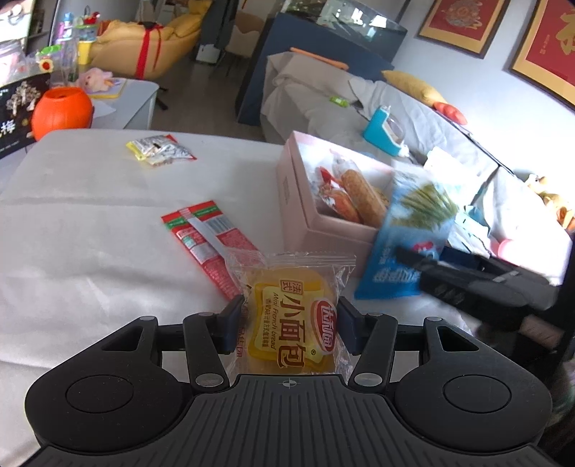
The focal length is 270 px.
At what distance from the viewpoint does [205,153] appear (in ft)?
1.180

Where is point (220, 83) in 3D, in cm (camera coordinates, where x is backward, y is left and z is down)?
(-253.0, 74.5, -168.3)

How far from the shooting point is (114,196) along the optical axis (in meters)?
0.238

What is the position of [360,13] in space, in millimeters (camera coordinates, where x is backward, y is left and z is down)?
(-1471, -558, -1721)

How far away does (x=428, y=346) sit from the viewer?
71mm

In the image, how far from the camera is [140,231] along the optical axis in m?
0.223

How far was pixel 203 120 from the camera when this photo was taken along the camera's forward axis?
170.2 centimetres

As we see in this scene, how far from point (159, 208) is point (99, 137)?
185mm

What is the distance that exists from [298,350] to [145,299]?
133 millimetres

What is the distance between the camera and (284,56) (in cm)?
147.9

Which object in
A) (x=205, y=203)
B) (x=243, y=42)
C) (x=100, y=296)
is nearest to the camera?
(x=100, y=296)

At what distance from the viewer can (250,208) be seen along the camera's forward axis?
1.011ft

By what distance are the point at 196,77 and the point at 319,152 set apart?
2.853 meters

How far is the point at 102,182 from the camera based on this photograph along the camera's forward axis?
244 millimetres

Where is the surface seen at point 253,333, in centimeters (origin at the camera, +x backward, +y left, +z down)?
(-11.3, 1.5, 4.3)

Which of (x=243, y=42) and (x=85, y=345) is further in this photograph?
(x=243, y=42)

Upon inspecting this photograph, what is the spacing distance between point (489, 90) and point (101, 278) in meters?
1.752

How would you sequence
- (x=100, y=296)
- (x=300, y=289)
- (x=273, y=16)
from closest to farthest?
(x=300, y=289)
(x=100, y=296)
(x=273, y=16)

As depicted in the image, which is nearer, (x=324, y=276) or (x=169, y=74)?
(x=324, y=276)

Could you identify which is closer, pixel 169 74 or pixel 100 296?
pixel 100 296

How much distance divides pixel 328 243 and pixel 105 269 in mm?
195

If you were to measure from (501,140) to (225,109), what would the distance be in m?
1.960

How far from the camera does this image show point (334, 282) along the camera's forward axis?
5.41 inches
